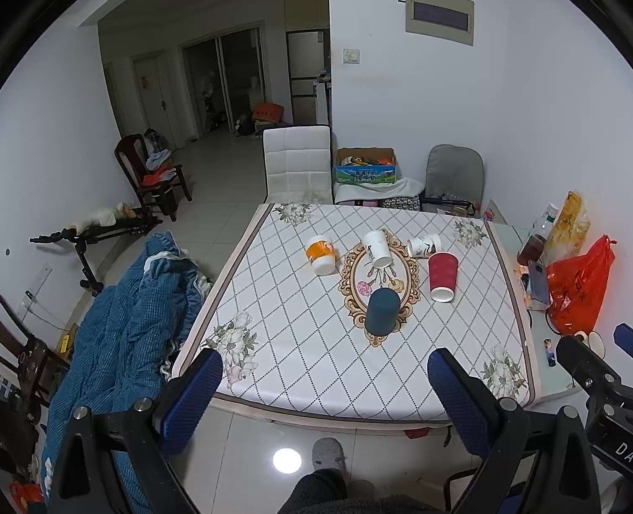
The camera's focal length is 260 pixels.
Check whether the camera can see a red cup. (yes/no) yes
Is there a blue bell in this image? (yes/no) no
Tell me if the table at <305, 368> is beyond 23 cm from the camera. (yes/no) yes
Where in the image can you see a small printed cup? <423, 245>
